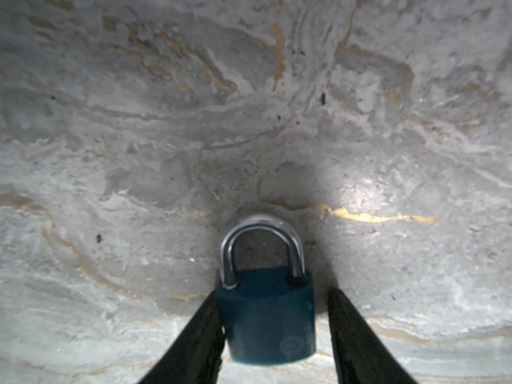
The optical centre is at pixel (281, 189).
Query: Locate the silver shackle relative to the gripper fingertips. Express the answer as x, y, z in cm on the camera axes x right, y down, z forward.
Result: (-0.4, -3.6, -1.5)
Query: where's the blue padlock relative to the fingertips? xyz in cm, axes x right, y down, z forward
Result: (-0.4, -0.9, -1.3)
